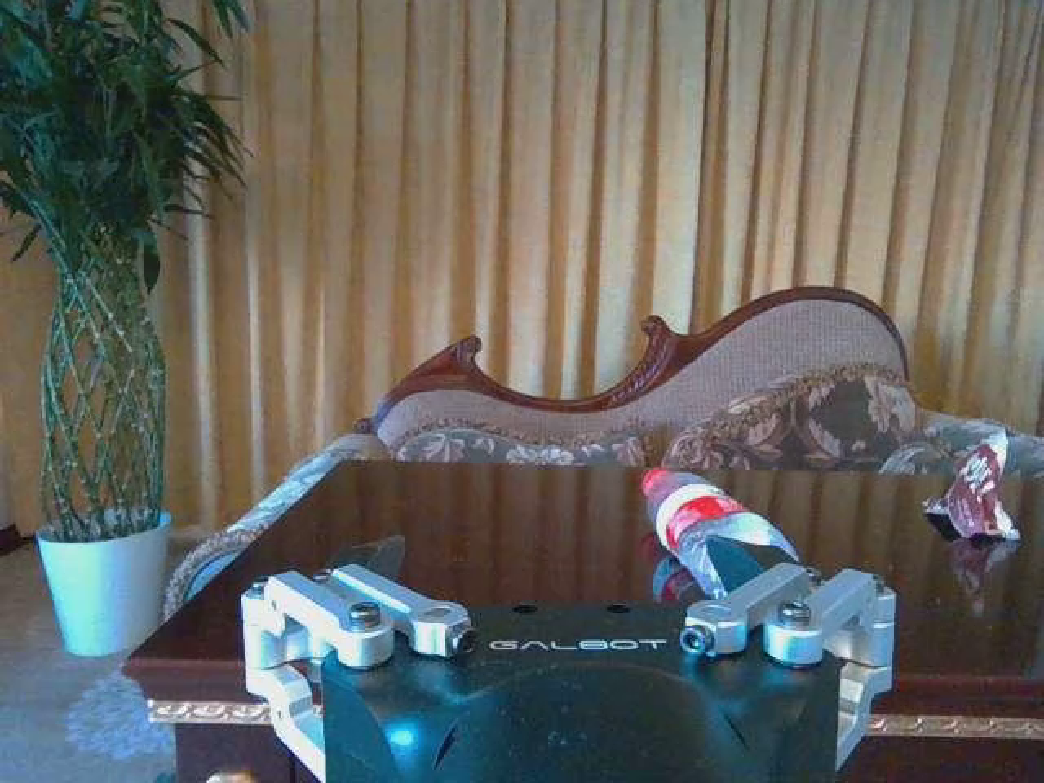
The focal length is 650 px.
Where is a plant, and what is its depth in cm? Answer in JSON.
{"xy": [110, 139], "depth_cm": 163.2}
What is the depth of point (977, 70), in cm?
242.3
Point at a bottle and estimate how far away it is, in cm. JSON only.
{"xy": [690, 509], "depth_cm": 50.7}
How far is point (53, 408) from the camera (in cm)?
172.1
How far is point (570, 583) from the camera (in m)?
0.487
